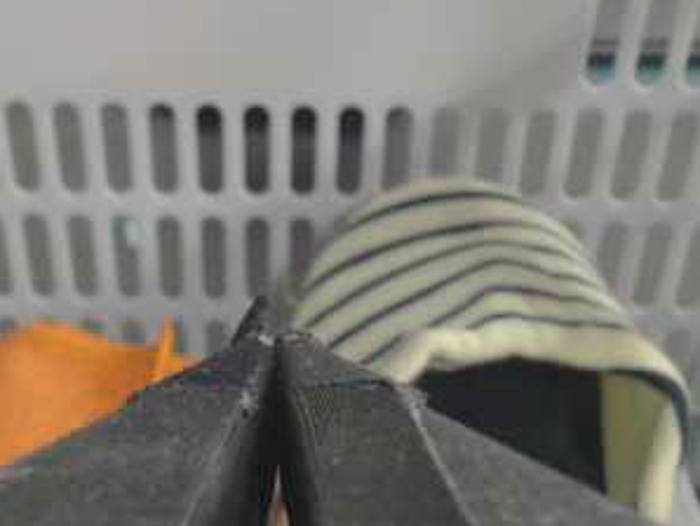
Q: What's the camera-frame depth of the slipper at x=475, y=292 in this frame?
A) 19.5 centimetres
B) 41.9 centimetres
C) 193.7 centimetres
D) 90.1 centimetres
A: B
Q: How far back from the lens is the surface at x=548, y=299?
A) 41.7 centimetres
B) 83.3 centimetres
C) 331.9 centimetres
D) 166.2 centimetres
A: A
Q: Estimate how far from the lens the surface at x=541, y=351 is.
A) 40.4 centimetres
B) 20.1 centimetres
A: A
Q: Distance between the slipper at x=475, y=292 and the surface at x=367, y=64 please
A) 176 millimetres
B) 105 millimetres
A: B
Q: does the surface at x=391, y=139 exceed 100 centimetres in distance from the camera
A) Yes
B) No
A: B
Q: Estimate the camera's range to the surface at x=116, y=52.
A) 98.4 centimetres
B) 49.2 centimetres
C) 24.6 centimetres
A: B
